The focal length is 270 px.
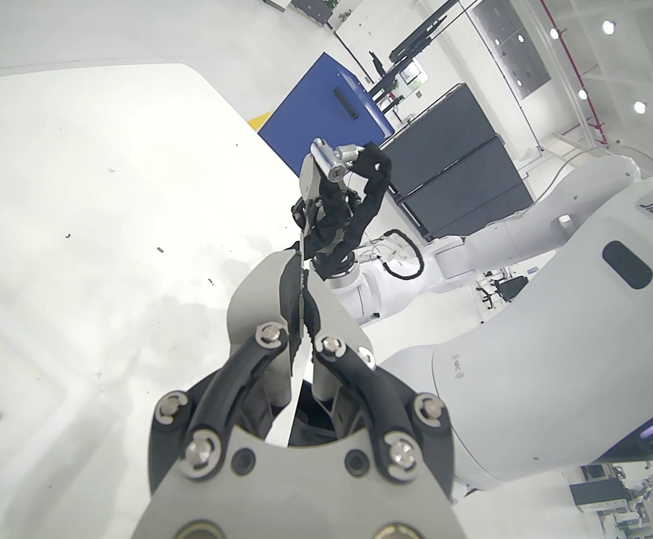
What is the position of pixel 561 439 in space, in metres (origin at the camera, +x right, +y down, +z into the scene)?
(0.268, 0.193, 0.297)

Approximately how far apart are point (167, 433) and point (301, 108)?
1.272 meters

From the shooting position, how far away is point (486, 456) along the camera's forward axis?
13.63 inches

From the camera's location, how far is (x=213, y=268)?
0.397 m

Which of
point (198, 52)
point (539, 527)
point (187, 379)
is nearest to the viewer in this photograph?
point (187, 379)

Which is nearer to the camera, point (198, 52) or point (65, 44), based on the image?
point (65, 44)

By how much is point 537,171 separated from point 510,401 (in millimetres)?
6983

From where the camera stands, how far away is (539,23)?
4.392m

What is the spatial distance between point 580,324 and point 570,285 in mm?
49

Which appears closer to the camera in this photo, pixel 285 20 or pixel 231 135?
pixel 231 135

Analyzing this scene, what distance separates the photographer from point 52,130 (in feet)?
0.981

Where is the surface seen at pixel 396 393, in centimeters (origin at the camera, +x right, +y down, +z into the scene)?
(2.0, 3.5, 7.6)

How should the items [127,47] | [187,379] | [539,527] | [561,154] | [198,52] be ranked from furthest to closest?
[561,154]
[539,527]
[198,52]
[127,47]
[187,379]

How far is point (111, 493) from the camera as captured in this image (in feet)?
0.628

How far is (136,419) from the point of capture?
233 mm

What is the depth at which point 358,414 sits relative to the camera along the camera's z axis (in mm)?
77

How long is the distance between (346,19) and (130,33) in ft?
17.933

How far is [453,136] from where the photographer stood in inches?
136.37

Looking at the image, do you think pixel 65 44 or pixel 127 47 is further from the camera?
pixel 127 47

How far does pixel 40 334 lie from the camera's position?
207 millimetres

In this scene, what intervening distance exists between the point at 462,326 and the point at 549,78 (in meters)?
4.984

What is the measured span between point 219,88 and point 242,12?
254.3cm

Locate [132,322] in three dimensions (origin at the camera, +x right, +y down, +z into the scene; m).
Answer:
(-0.215, 0.059, 0.273)
